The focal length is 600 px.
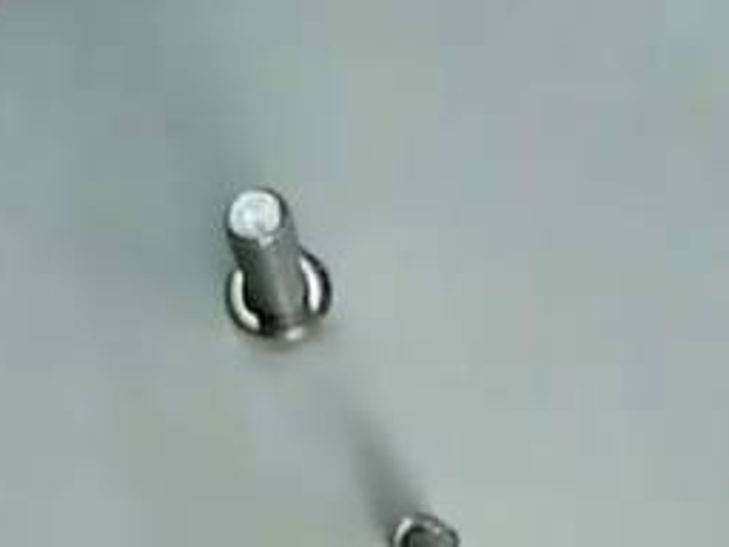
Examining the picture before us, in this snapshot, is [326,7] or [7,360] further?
[326,7]

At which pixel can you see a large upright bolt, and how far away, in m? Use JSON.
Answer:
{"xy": [269, 266], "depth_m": 0.172}

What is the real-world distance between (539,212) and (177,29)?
0.683 ft

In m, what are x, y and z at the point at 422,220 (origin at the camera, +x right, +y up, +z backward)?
(0.023, 0.021, -0.241)

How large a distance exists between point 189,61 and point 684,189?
247 mm

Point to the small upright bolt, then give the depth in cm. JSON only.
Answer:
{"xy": [425, 542], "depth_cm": 18.2}

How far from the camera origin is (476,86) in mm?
276

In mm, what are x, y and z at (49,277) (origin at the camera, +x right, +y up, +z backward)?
(-131, 1, -229)

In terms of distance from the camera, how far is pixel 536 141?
261 mm

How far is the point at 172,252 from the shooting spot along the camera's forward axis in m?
0.234

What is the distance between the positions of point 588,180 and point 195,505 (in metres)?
0.207

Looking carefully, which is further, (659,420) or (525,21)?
(525,21)

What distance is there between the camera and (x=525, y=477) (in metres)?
0.196

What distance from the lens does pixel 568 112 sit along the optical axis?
270 millimetres

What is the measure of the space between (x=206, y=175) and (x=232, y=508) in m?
0.138

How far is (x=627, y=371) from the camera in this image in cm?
21.3

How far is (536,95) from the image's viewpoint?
275 mm

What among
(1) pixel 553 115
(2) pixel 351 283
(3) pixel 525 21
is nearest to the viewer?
(2) pixel 351 283

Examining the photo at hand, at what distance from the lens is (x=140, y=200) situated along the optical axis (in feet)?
0.806
